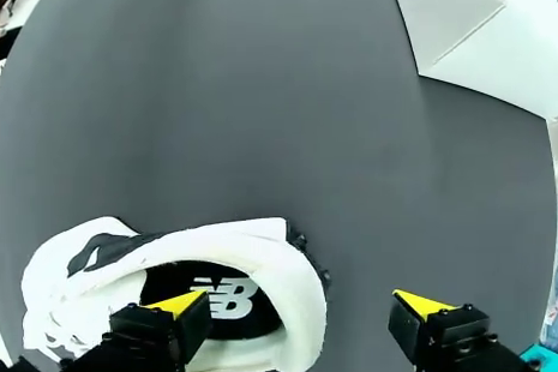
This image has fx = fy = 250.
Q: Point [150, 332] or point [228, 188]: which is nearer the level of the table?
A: point [228, 188]
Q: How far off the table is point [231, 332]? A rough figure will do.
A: 51 mm
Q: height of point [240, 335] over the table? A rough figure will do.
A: 53 mm
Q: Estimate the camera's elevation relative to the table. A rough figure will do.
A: 203 mm
